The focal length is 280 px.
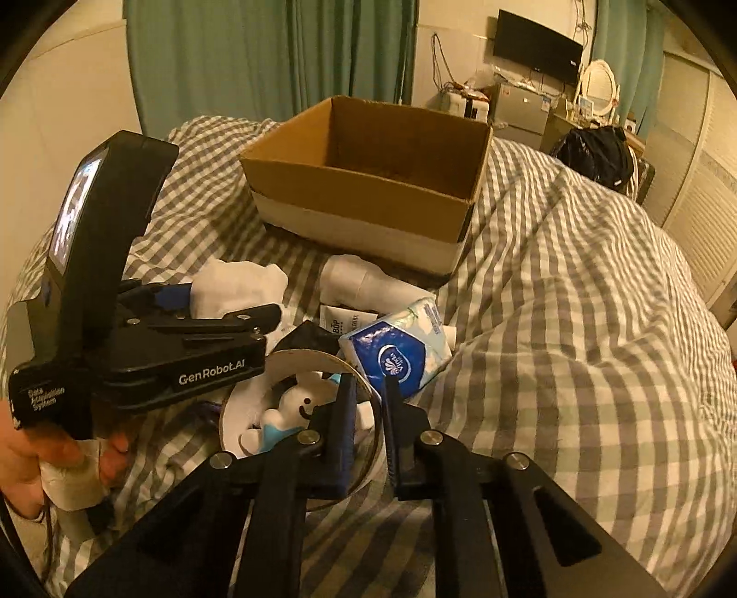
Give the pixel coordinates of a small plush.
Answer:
(300,405)

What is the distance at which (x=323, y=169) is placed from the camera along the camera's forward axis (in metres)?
0.203

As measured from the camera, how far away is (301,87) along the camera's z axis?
1.660m

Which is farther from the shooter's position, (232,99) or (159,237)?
(232,99)

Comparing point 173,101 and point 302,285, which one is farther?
point 173,101

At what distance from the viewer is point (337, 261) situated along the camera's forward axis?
0.840ft

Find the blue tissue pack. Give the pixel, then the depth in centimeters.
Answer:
(396, 359), 17.4 centimeters

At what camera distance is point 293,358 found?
0.142m

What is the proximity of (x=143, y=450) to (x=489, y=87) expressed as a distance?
226.5cm

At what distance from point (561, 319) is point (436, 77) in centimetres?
225.9

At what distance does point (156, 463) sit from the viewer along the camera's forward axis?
0.116 metres

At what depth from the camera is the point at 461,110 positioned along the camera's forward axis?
1.402 m

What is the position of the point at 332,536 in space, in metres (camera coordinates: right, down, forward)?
(-0.017, 0.109, 0.102)

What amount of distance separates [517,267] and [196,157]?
16.37 inches

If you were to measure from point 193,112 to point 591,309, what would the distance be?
1356 millimetres

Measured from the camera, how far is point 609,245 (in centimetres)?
20.4

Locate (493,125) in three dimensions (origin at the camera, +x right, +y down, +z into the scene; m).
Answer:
(0.828, -1.209, 1.466)

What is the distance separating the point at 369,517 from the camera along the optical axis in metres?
0.107

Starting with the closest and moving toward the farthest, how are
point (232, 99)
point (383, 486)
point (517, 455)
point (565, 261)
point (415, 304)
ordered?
point (517, 455) → point (383, 486) → point (415, 304) → point (565, 261) → point (232, 99)

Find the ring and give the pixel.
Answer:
[300,364]
